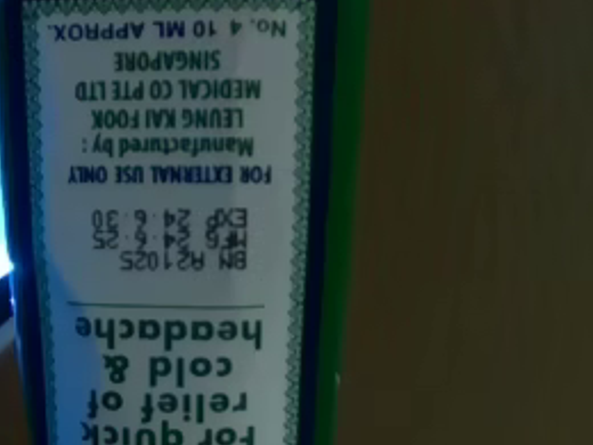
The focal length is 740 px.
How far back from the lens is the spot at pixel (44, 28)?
5.3 cm
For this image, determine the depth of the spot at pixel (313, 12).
5.6 cm
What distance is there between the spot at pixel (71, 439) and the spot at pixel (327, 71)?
3.6 cm
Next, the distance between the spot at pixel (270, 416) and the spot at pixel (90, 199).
2.3 cm
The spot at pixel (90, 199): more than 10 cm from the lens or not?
no
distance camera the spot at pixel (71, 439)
5.8 cm
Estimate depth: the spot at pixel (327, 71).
5.7 cm
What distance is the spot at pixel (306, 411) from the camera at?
6.2 cm
